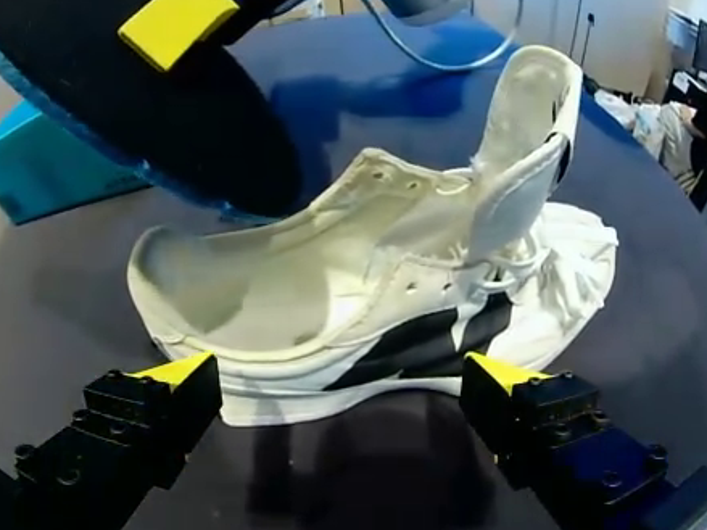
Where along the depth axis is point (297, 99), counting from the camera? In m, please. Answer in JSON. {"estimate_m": 0.425}
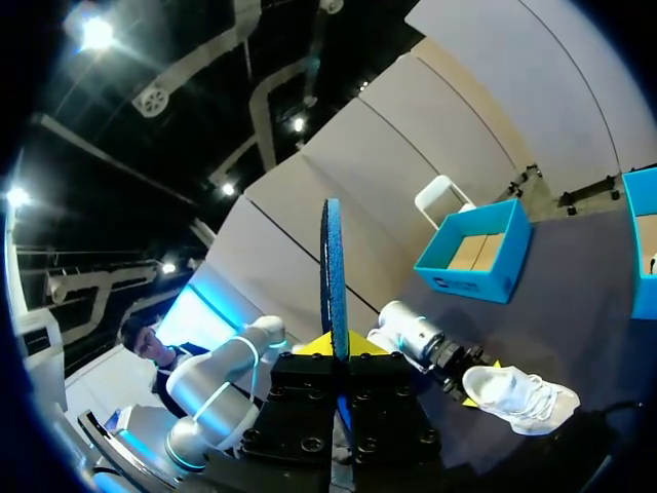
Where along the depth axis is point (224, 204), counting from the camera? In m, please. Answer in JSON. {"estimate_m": 5.048}
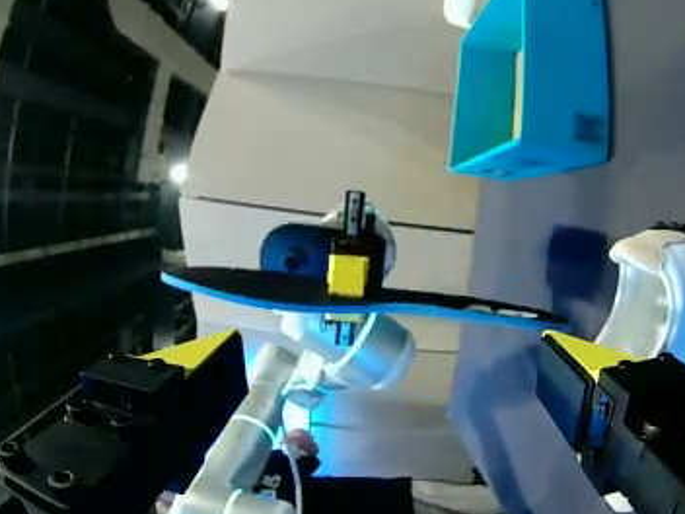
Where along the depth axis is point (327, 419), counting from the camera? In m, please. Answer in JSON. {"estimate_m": 2.216}
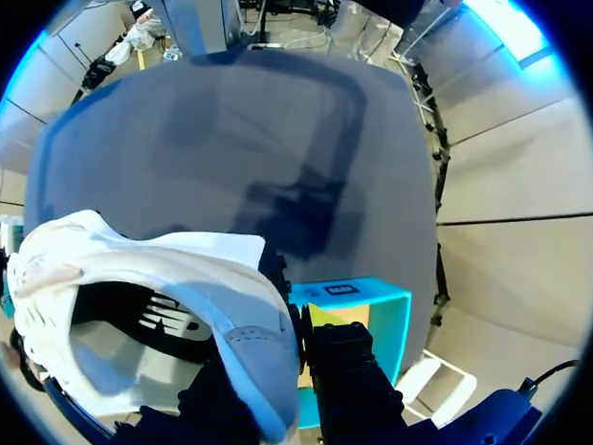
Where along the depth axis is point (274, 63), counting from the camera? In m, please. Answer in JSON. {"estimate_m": 0.431}
